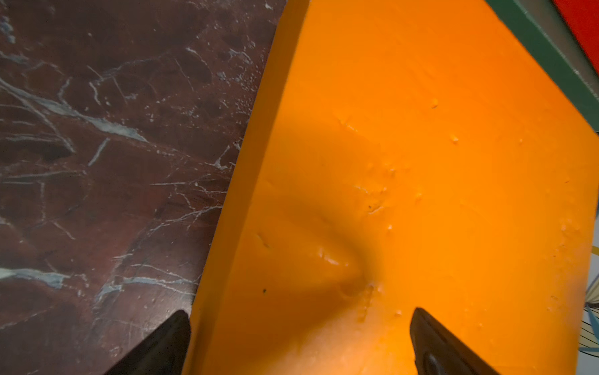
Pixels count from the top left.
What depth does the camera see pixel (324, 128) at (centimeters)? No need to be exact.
10

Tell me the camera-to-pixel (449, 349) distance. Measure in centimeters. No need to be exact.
7

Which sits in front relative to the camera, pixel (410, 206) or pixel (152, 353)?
pixel (152, 353)

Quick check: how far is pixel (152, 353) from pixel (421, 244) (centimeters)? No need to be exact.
12

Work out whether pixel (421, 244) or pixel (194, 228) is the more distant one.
pixel (194, 228)

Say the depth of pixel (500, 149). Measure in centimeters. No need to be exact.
15

